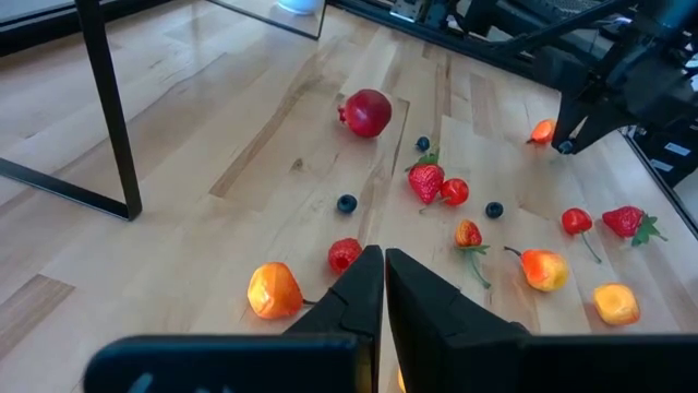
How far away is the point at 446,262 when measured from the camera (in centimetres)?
29.2

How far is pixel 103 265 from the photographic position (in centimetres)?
21.5

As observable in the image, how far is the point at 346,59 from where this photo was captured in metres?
0.503

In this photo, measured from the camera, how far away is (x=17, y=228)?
21.7 cm

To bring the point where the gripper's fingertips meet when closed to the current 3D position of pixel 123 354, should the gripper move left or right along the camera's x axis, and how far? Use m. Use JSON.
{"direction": "left", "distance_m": 0.033}

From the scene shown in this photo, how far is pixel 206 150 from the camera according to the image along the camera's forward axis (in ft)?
1.016

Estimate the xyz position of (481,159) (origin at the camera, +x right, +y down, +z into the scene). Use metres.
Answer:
(0.153, -0.047, 0.417)

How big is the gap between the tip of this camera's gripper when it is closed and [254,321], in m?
0.138

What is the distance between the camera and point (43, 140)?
0.274 meters

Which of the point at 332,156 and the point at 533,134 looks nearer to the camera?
the point at 332,156

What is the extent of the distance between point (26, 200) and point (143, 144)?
0.088 m

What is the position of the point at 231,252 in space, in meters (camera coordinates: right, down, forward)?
(-0.084, 0.037, 0.245)

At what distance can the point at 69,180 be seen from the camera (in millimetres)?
254

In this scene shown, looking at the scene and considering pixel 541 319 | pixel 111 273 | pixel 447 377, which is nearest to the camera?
pixel 447 377

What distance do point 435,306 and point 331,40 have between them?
21.02 inches

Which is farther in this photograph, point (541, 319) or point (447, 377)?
point (541, 319)

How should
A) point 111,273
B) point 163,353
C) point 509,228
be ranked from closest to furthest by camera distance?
point 163,353, point 111,273, point 509,228

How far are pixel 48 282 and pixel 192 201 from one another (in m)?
0.097

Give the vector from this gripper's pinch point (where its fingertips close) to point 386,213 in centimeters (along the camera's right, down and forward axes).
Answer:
(2.0, -0.7, 20.4)

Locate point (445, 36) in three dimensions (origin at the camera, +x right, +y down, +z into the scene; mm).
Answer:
(183, -320, 689)

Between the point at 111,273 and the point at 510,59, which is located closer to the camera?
the point at 111,273

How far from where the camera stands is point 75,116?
29.9 cm

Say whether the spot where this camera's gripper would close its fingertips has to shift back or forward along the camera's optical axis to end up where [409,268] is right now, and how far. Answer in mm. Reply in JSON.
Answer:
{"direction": "back", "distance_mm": 20}

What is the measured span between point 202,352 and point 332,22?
62.8cm

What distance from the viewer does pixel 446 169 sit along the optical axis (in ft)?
1.270

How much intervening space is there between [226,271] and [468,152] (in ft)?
1.011

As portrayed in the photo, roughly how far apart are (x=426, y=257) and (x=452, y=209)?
0.072 m
